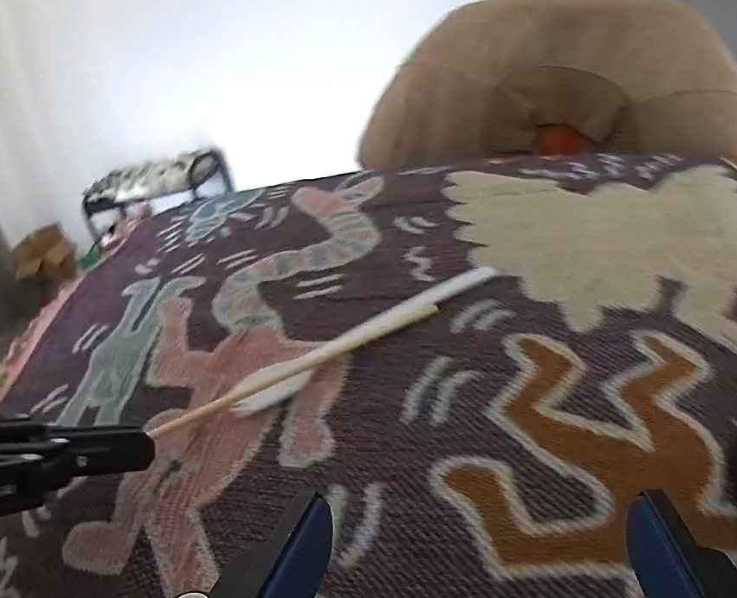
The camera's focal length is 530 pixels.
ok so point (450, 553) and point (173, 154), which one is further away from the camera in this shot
point (173, 154)
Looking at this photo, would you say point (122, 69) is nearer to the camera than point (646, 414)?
no
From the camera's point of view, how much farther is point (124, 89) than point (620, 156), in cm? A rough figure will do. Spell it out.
one hundred forty centimetres
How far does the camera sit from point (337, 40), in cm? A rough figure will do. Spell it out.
one hundred sixty centimetres
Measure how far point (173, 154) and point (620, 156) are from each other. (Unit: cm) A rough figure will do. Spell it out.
one hundred ninety centimetres
